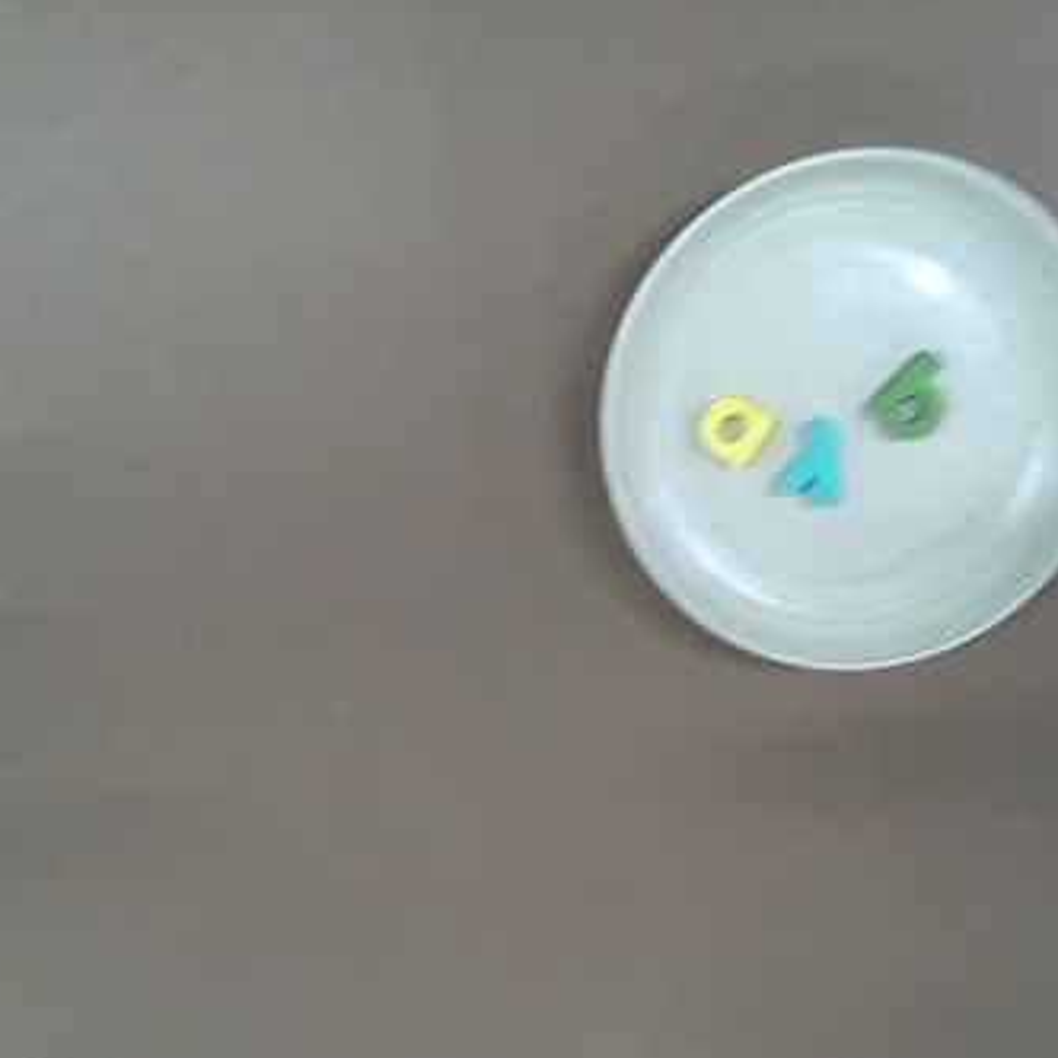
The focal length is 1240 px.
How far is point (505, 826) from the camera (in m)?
0.548
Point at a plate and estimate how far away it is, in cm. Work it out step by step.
Location: (865, 387)
Opposite edges: (862, 151), (862, 667)
Size in pixels = 667 − 151 = 516 px
True size ≈ 19.8 cm
Distance from the camera = focal length × true size ÷ size in pixels = 1240 × 19.8 ÷ 516 = 47.6 cm
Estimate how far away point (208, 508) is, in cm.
51.1
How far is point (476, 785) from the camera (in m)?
0.543
